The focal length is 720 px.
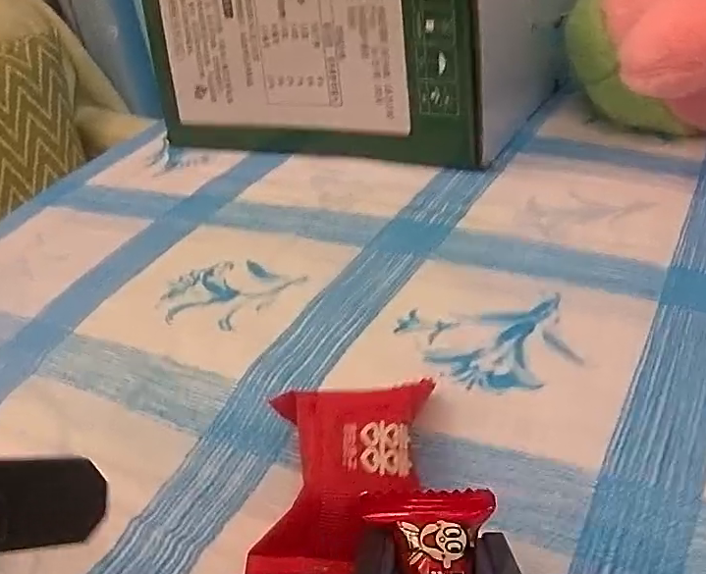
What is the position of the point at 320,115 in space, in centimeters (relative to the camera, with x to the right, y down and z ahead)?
(-1.8, -9.1, 38.2)

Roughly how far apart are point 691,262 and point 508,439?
12.1 centimetres

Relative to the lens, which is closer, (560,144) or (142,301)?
(142,301)

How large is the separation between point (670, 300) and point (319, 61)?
0.213 m

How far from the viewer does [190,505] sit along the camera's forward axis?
0.670 feet

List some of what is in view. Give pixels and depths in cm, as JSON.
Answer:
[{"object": "green box", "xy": [337, 29], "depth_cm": 35.1}, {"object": "small red candy", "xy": [439, 570], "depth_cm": 13.1}, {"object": "larger red packet", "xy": [353, 481], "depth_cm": 17.8}]

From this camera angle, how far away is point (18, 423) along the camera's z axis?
0.247 m

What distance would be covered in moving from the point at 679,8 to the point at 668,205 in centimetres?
9.6

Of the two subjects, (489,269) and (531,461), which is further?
(489,269)

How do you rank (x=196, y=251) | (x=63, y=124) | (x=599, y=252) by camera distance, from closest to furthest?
(x=599, y=252), (x=196, y=251), (x=63, y=124)

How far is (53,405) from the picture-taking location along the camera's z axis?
253mm

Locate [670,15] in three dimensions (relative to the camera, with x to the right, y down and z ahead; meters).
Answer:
(0.142, -0.130, 0.303)

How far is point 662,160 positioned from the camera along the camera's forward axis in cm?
34.7

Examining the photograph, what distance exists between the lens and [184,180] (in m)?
0.400

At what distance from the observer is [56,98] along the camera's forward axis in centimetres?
105.8

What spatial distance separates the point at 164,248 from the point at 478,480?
7.81 inches

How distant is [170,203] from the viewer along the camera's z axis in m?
0.377

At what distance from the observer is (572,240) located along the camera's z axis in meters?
0.292
